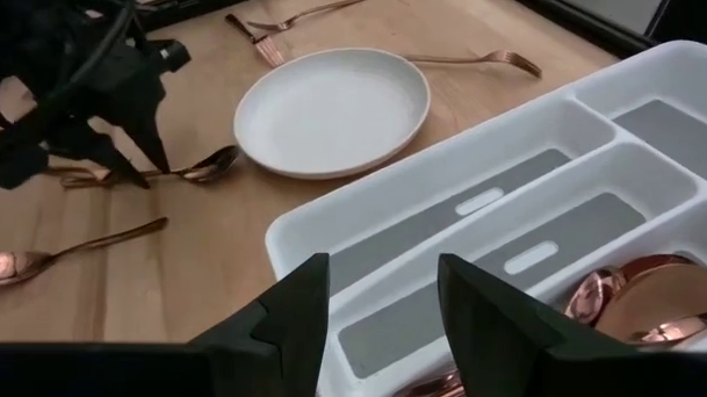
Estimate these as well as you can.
[INFO] farther from lens, the surface at (554, 190) or the surface at (454, 108): The surface at (454, 108).
[INFO] farther from lens, the surface at (701, 102) or the surface at (679, 7): The surface at (679, 7).
[INFO] farther from lens, the surface at (359, 300) or the surface at (264, 109): The surface at (264, 109).
[INFO] the surface at (135, 210) camera depth: 35.2 cm.
[INFO] the surface at (679, 7) ↔ the surface at (454, 108) distance: 137.1 cm.
